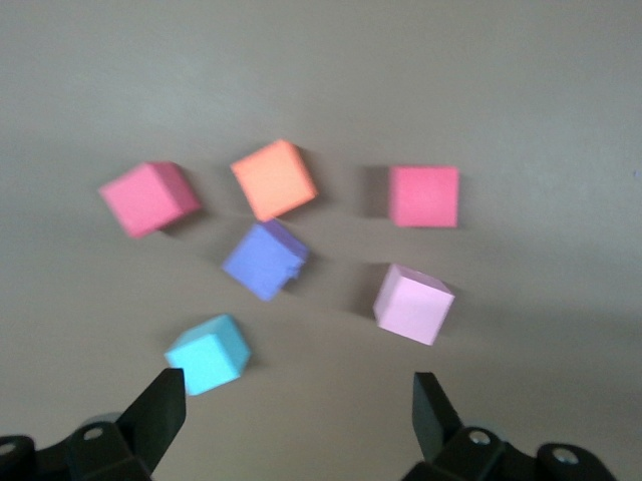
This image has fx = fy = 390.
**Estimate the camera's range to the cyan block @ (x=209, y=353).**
About 42.9 cm

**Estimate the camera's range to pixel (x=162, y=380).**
About 13.7 cm

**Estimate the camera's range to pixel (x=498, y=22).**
About 40.6 cm

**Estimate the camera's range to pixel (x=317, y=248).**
About 46.2 cm

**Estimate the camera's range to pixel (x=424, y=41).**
About 41.2 cm

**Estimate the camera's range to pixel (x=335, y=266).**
About 46.6 cm

